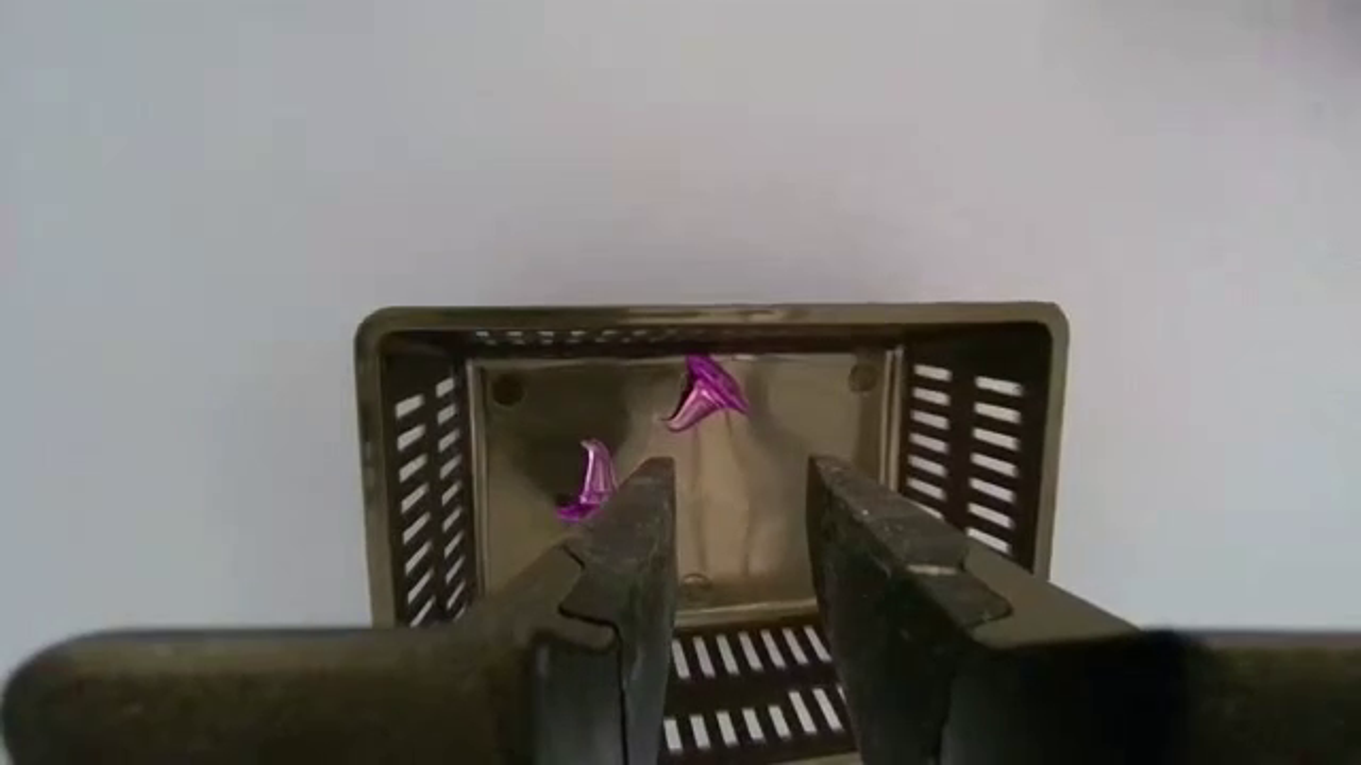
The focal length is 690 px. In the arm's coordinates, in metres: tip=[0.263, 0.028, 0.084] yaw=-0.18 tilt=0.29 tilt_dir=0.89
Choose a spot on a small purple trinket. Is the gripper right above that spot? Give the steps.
Small purple trinket: at (711, 389)
Going straight down, the gripper lands at: (676, 415)
Offset right in the image ≈ 0.010 m
Offset up in the image ≈ 0.007 m
Image right, in the arm's axes = (cos(yaw), sin(yaw)) = (cos(-0.18), sin(-0.18)) = (0.984, -0.179)
Image up, in the arm's axes = (-sin(yaw), cos(yaw)) = (0.179, 0.984)
Move = offset right · image right + offset up · image up = 0.010 · (0.984, -0.179) + 0.007 · (0.179, 0.984) = (0.011, 0.005) m
New position = tip + move = (0.263, 0.028) + (0.011, 0.005) = (0.274, 0.033) m
Distance to move = √(0.011² + 0.005²) = 0.012 m
Lined up (within 0.02 m)? 0.012 < 0.02, so yes
